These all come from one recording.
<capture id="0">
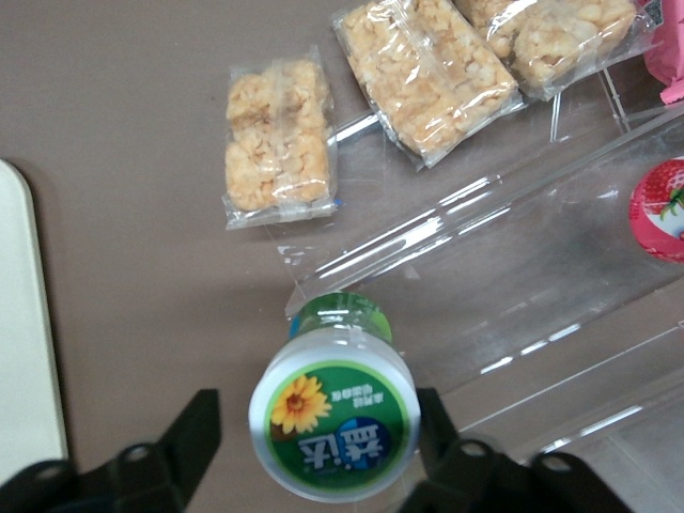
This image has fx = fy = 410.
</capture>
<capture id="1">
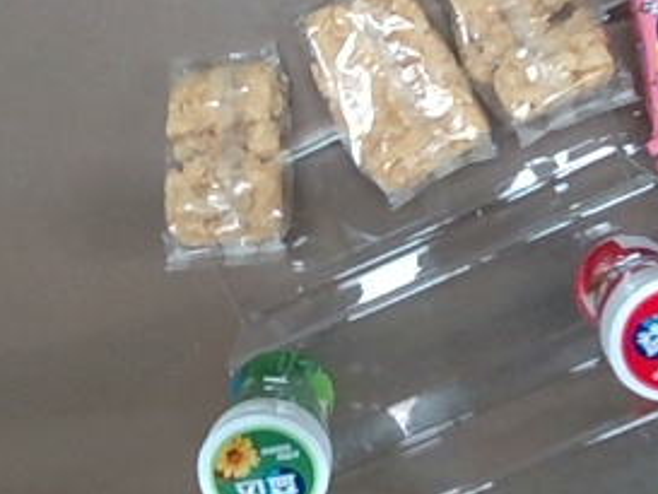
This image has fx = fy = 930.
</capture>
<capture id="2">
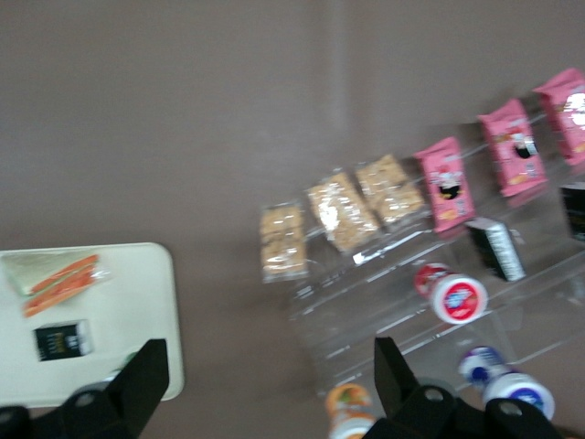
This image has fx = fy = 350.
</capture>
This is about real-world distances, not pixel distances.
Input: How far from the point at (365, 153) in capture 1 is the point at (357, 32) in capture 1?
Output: ~6.4 centimetres
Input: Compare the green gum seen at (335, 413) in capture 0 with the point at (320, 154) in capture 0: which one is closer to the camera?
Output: The green gum seen at (335, 413) in capture 0
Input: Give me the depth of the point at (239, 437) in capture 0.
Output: ~31.2 centimetres
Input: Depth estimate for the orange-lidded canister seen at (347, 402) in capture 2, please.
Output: ~39.3 centimetres
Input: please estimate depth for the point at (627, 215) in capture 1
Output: ~52.6 centimetres
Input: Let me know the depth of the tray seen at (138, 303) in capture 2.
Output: ~57.5 centimetres
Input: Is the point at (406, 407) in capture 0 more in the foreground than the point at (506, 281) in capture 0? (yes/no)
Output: Yes
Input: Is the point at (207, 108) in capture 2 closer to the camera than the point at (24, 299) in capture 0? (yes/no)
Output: No
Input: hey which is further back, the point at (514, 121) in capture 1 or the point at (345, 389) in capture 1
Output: The point at (345, 389) in capture 1
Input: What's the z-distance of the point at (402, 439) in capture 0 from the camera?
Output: ~13.1 centimetres
